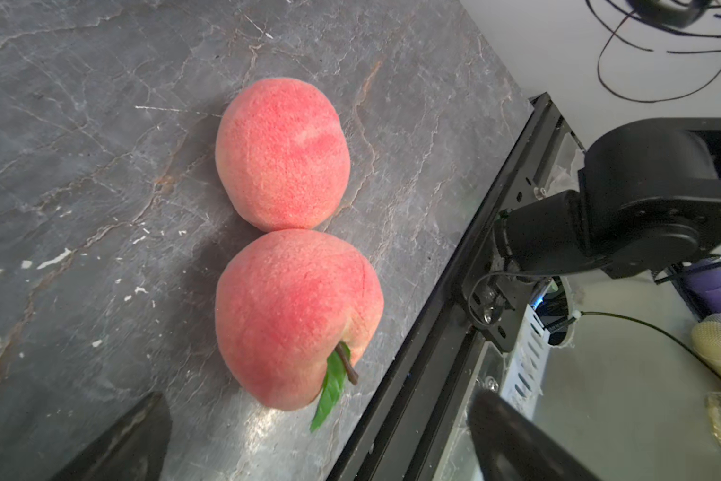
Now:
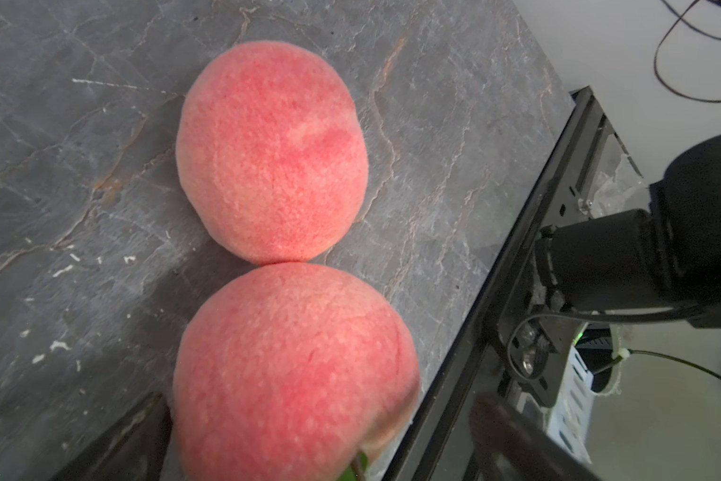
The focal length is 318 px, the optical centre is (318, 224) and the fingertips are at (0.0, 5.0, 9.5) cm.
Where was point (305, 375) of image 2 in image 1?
[302, 285]
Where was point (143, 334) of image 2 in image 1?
[195, 284]
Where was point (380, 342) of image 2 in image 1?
[350, 269]
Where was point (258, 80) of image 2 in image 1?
[274, 104]
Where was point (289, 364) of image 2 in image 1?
[292, 280]
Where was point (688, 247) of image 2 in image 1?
[597, 213]
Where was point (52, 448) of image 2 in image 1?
[140, 356]
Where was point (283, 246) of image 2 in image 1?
[293, 215]
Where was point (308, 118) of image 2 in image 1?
[307, 127]
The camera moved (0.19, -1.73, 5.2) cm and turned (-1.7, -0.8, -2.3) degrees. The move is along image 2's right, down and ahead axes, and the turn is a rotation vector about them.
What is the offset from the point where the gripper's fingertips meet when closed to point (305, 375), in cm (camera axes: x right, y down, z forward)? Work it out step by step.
Same point in image 1: (302, 285)
Lens distortion: small
Without the rotation = (302, 285) rotated by (1.7, 0.8, 2.3) degrees = (304, 275)
Parallax in y = 275 - 375 = -100 px
Pixels from centre = 275 - 224 = 51 px
Depth = (focal length * move down - pixels from centre * move ahead) / parallax = (318 * (-1.73) - 51 * 5.2) / (-100) = (-550.14 - 265.2) / (-100) = -815.34 / (-100) = 8.2 cm
Right of the camera: about -0.4 cm
Down from the camera: about 3.6 cm
Offset = (right, down, depth) - fingertips = (-0.4, 3.6, 8.2) - (0.0, 5.0, 9.5) = (-0.4, -1.4, -1.3) cm
Is that point where the fingertips would close? no
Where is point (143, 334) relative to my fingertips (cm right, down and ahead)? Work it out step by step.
Same point in image 1: (195, 284)
Lens distortion: small
Without the rotation = (195, 284) rotated by (1.7, 0.8, 2.3) degrees = (199, 269)
Parallax in y = 269 - 334 = -65 px
Pixels from centre = 269 - 224 = 45 px
Depth = (focal length * move down - pixels from centre * move ahead) / parallax = (318 * (-1.73) - 45 * 5.2) / (-65) = (-550.14 - 234) / (-65) = -784.14 / (-65) = 12.1 cm
Right of the camera: about -6.7 cm
Down from the camera: about 3.9 cm
Offset = (right, down, depth) - fingertips = (-6.7, 3.9, 12.1) - (0.0, 5.0, 9.5) = (-6.7, -1.1, 2.6) cm
Is that point where the fingertips would close? no
